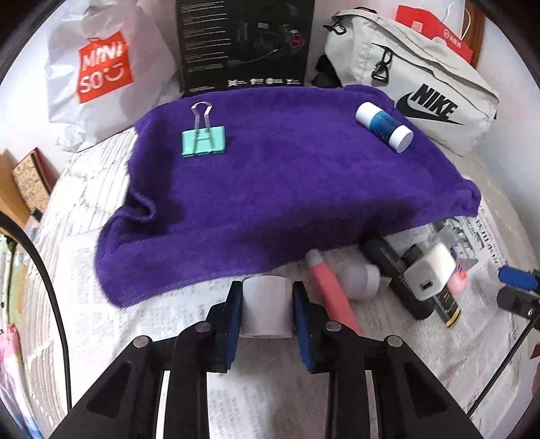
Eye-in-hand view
| closest between the spot at pixel [176, 208] and the blue-and-white bottle at [384, 127] | spot at pixel [176, 208] |
| distance between the white jar at [363, 282] and the mint binder clip at [203, 137] (cm) | 18.5 |
| farther from camera (the small white cylinder at [267, 304] vs the purple towel at [270, 176]) | purple towel |
| camera range to the white jar at [363, 282] (cm) | 11.3 |
| range to the pink tube at [332, 294] (cm) | 11.3 |
